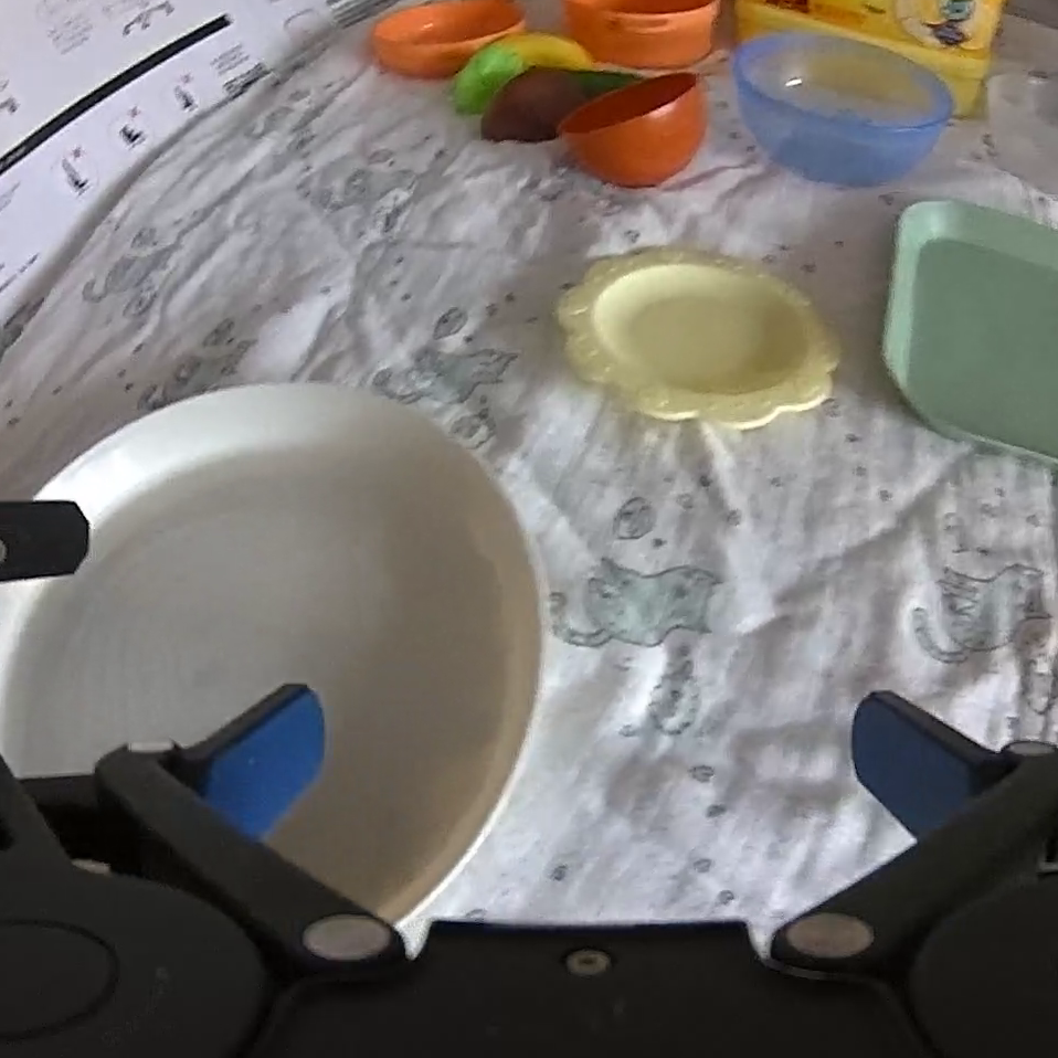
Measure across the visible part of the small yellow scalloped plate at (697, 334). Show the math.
Actual span ≈ 9.8 cm
Opposite edges: (558, 318), (839, 358)
Span in the image = √((839 − 558)² + (358 − 318)²) = 284 px
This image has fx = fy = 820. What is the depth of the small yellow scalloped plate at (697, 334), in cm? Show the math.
Distance = focal length × actual span / span in the image = 820 × 9.8 / 284 = 28.3 cm
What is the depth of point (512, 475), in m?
0.249
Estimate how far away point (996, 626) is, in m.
0.216
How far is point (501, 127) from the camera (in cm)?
36.7
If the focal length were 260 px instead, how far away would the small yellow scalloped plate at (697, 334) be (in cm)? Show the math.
Distance = focal length × actual span / span in the image = 260 × 9.8 / 284 = 9.0 cm
